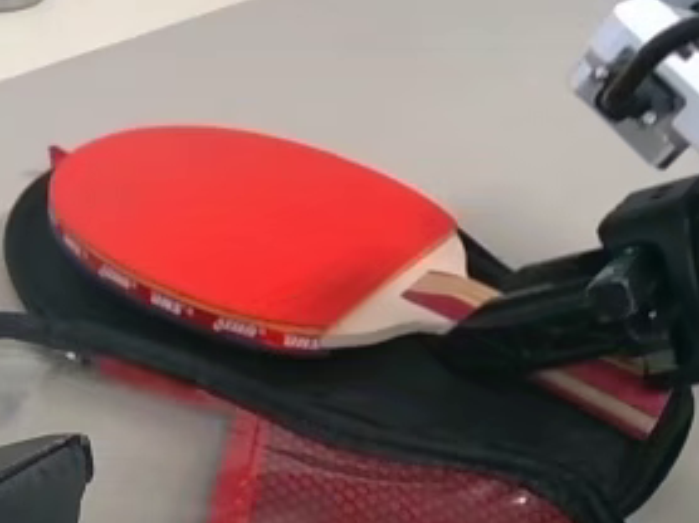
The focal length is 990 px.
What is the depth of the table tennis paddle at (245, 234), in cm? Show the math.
True size ≈ 17.3 cm
Endpoints: (54, 176), (477, 306)
Size in the image = √((477 - 54)² + (306 - 176)²) = 443 px
Distance from the camera = focal length × true size / size in the image = 990 × 17.3 / 443 = 38.7 cm
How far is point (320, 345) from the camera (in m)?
0.342
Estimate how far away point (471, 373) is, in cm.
35.2
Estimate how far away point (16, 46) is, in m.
0.581
